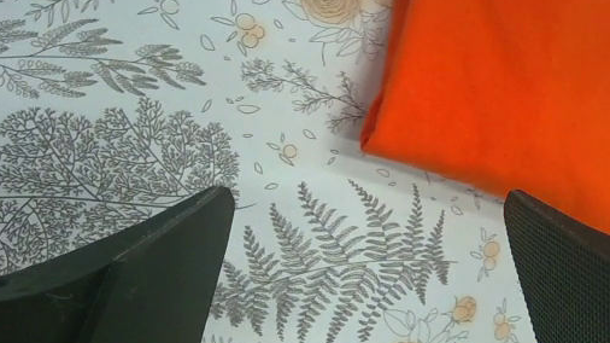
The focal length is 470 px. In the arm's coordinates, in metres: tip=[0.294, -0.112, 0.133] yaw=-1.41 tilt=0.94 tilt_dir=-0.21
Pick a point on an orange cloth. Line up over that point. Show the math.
Orange cloth: at (543, 24)
Where the gripper would land: (271, 171)
Offset right in the image: about 0.158 m
Offset up in the image: about 0.087 m
Image right, in the arm's axes = (cos(yaw), sin(yaw)) = (cos(-1.41), sin(-1.41)) = (0.160, -0.987)
Image up, in the arm's axes = (-sin(yaw), cos(yaw)) = (0.987, 0.160)
Move = offset right * image right + offset up * image up = 0.158 * (0.160, -0.987) + 0.087 * (0.987, 0.160) = (0.111, -0.142) m
Target = tip + move = (0.294, -0.112) + (0.111, -0.142) = (0.405, -0.254) m
Distance to move = sqrt(0.111^2 + (-0.142)^2) = 0.180 m
Lined up already (within 0.02 m)? 0.180 >= 0.02, so no
